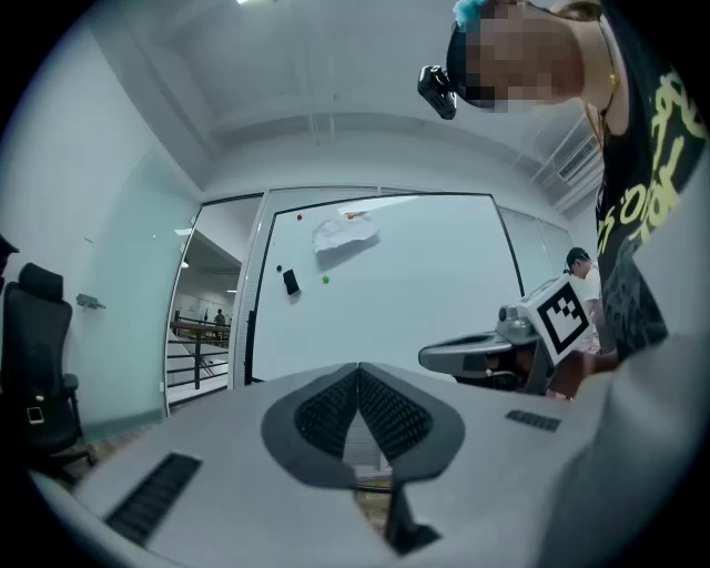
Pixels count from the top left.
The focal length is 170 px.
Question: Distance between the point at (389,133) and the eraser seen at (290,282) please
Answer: Approximately 189.4 centimeters.

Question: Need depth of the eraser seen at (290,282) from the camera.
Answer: Approximately 63.0 centimeters.

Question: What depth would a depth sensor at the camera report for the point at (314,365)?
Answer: Approximately 53.6 centimeters.

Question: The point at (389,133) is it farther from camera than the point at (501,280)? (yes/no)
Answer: Yes.

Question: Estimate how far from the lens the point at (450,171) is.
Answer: Approximately 130.7 centimeters.

